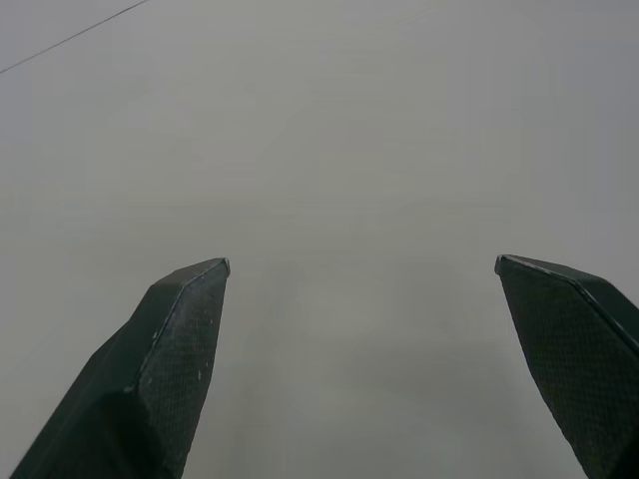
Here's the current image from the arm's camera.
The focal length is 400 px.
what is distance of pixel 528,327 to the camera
Roughly 8.6 centimetres

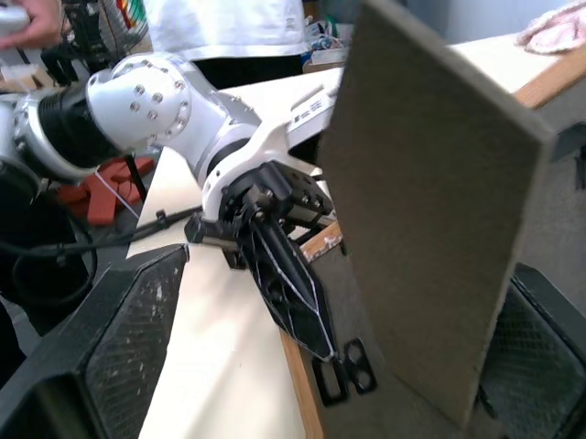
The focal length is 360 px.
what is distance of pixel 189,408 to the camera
Roughly 20.3 centimetres

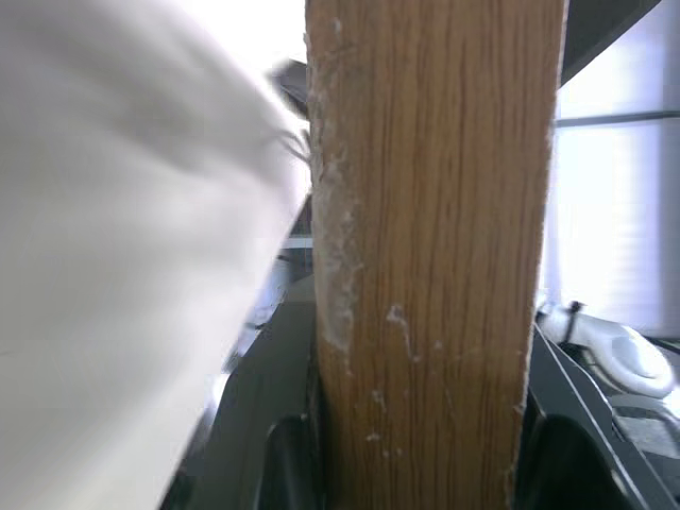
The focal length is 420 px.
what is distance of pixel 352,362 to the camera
Roughly 5.7 centimetres

